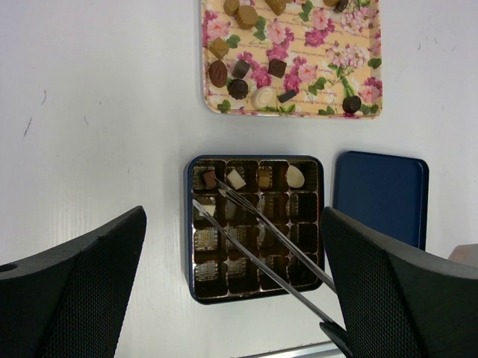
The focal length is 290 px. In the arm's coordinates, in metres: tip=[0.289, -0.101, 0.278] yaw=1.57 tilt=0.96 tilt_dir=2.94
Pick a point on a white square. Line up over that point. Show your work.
White square: at (237, 178)
Spot straight below the gripper: (187, 205)
Gap right in the picture ≈ 0.068 m
Gap up in the picture ≈ 0.033 m
Picture right, in the arm's axes = (cos(yaw), sin(yaw)) = (cos(1.57), sin(1.57)) = (0.001, 1.000)
Picture up, in the arm's axes = (-sin(yaw), cos(yaw)) = (-1.000, 0.001)
Move = gap right × picture right + gap up × picture up = 0.068 × (0.001, 1.000) + 0.033 × (-1.000, 0.001) = (-0.033, 0.068) m
New position = tip + move = (0.289, -0.101) + (-0.033, 0.068) = (0.256, -0.033) m
Distance to move = √((-0.033)² + 0.068²) = 0.076 m
Lined up before moving (within 0.02 m)? 0.076 ≥ 0.02, so no
